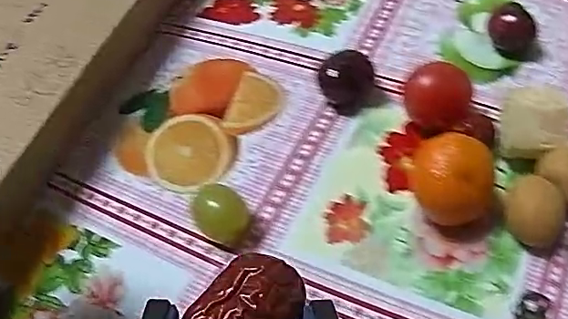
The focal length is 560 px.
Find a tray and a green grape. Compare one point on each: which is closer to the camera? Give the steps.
Tray: pixel (37, 55), depth ~ 32.6 cm
Green grape: pixel (221, 210), depth ~ 22.2 cm
Compare the depths: 22.2 < 32.6
Closer: green grape
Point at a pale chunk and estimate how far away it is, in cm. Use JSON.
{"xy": [536, 118], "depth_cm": 21.5}
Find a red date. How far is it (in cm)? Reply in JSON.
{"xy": [240, 316], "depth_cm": 11.4}
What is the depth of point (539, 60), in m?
0.267
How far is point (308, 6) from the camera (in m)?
0.323
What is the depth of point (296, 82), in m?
0.285
